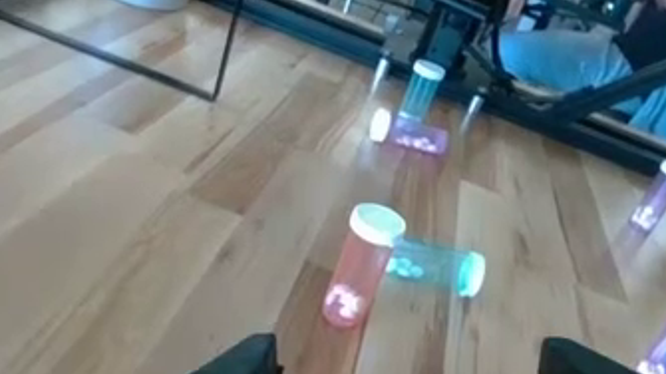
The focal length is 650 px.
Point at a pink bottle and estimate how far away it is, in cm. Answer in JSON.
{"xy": [378, 227], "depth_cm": 30.2}
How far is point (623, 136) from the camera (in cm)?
74.3
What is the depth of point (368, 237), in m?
0.300
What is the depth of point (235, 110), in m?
0.503
